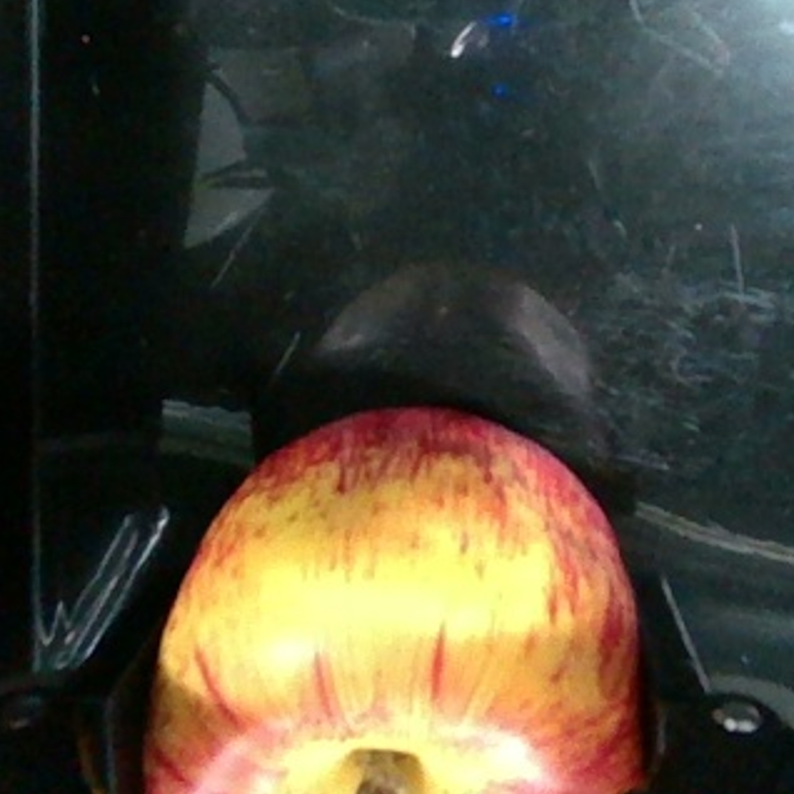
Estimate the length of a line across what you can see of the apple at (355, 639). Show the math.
Physical size ≈ 6.1 cm
Opposite edges: (161, 639), (637, 639)
Size in pixels = 637 - 161 = 476 px
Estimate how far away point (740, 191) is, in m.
0.154
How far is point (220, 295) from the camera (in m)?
0.165
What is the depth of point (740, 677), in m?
0.177
